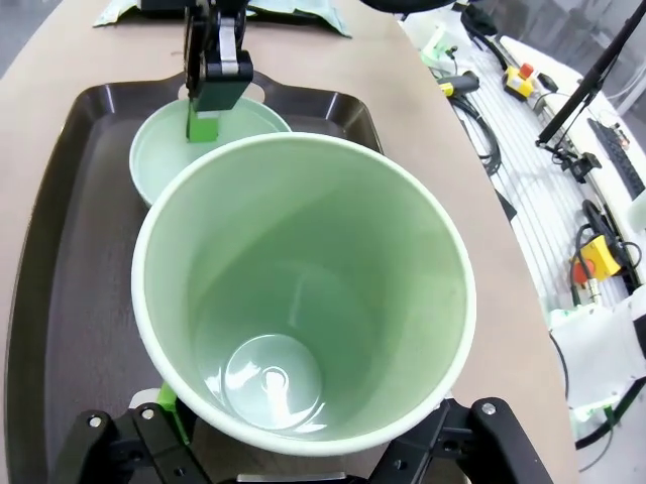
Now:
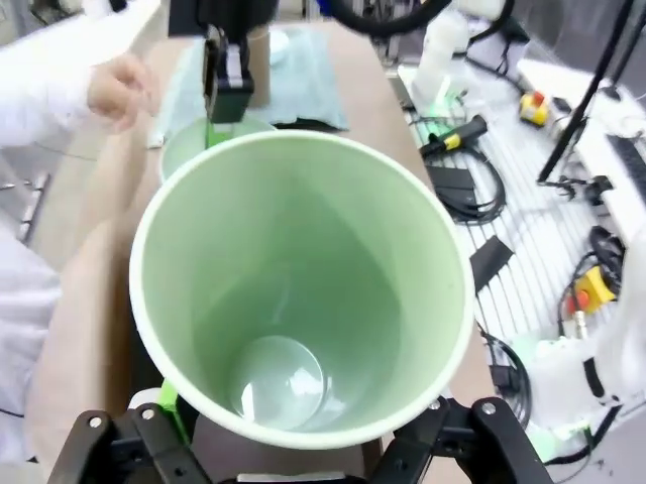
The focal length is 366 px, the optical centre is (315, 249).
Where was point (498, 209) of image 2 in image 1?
[494, 165]
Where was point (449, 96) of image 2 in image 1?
[439, 48]
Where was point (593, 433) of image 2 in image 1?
[612, 412]
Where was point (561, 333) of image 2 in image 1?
[577, 301]
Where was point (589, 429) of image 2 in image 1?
[611, 406]
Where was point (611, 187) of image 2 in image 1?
[599, 165]
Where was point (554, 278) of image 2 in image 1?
[554, 246]
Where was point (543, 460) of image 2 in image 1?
[565, 445]
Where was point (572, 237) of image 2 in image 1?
[565, 208]
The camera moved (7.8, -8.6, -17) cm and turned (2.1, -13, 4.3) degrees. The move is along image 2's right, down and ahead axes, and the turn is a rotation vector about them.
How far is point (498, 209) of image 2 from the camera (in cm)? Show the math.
Match in image 1: (494, 165)
Lens distortion: too large to triangulate
Depth ~ 71.6 cm
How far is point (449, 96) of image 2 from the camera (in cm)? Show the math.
Match in image 1: (439, 48)
Lens distortion: too large to triangulate
Depth ~ 87.0 cm
